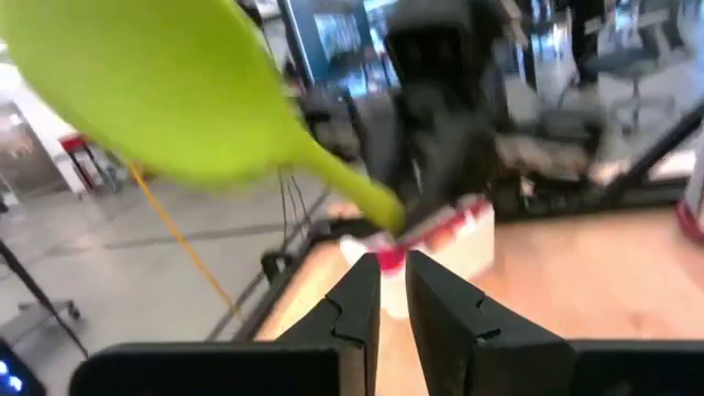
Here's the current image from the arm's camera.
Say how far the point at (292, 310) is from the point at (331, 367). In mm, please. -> around 538 mm
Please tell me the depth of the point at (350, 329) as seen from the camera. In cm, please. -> around 6.1 cm
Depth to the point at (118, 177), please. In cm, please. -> around 578.2 cm
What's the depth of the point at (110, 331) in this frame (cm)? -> around 230.6 cm
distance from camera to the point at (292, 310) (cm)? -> around 54.4 cm
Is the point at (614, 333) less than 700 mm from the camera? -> yes
